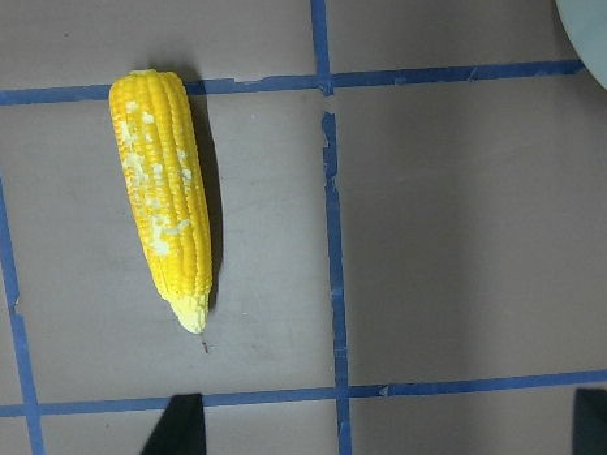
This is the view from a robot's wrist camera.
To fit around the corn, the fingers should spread 4.6 cm.
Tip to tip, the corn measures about 18.1 cm.
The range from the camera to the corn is 37.5 cm.
